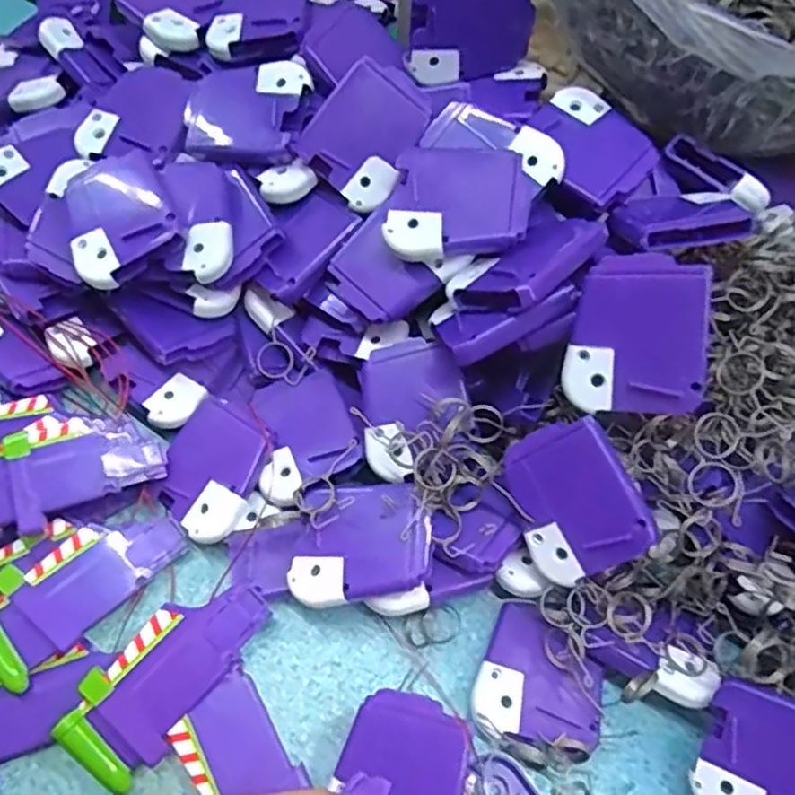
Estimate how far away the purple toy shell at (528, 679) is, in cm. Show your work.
Edge pixels: (529, 604), (499, 737)
Real size ≈ 5.8 cm
Apparent size = √((529 − 499)² + (737 − 604)²) = 136 px
Focal length ≈ 690 px
Distance from the camera = focal length × real size / apparent size = 690 × 5.8 / 136 = 29.4 cm
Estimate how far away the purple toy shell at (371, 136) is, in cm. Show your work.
Edge pixels: (408, 76), (330, 185)
Real size ≈ 6.4 cm
Apparent size = √((408 − 330)² + (185 − 76)²) = 134 px
Distance from the camera = focal length × real size / apparent size = 690 × 6.4 / 134 = 33.0 cm
